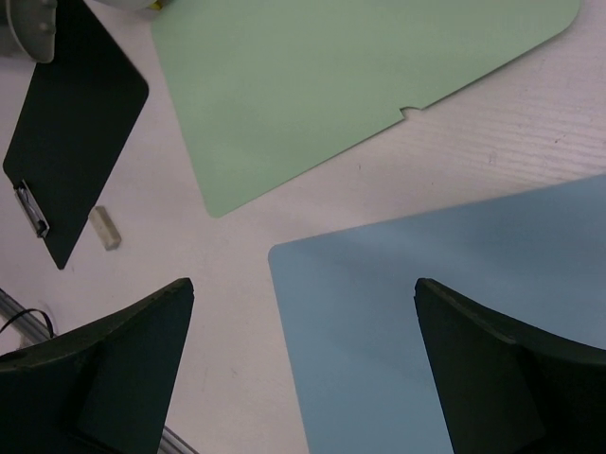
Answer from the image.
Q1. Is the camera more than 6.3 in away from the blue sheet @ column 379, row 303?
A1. yes

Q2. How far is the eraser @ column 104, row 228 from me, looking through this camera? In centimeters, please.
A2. The depth is 43.3 cm.

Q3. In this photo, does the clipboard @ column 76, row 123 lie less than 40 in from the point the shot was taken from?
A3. yes

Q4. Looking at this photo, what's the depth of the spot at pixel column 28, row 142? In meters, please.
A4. Somewhere near 0.532 m.

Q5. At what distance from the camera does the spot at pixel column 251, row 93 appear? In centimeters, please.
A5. It's 31.6 cm away.

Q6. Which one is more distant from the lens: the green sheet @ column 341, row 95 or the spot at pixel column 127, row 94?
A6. That's the spot at pixel column 127, row 94.

